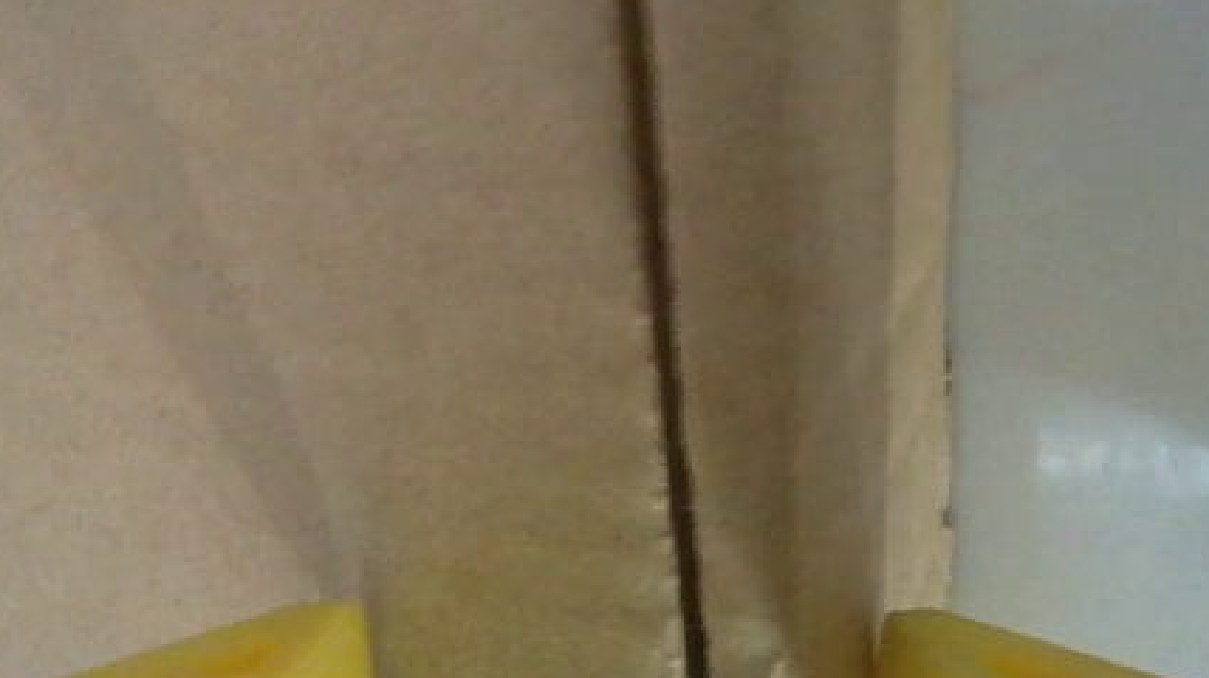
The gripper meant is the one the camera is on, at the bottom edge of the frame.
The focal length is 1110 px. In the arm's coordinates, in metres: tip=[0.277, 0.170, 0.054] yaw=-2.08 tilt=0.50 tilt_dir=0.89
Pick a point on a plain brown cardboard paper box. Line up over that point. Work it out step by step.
Plain brown cardboard paper box: at (326, 49)
Spot straight below the gripper: (638, 636)
Offset right in the picture ≈ -0.034 m
Offset up in the picture ≈ 0.048 m
Picture right, in the arm's axes = (cos(yaw), sin(yaw)) = (cos(-2.08), sin(-2.08)) = (-0.487, -0.873)
Picture up, in the arm's axes = (-sin(yaw), cos(yaw)) = (0.873, -0.487)
Move = offset right * picture right + offset up * picture up = -0.034 * (-0.487, -0.873) + 0.048 * (0.873, -0.487) = (0.058, 0.006) m
New position = tip + move = (0.277, 0.170) + (0.058, 0.006) = (0.335, 0.176) m
Distance to move = sqrt(0.058^2 + 0.006^2) = 0.058 m
Lined up to begin with (within 0.02 m)? 0.058 >= 0.02, so no
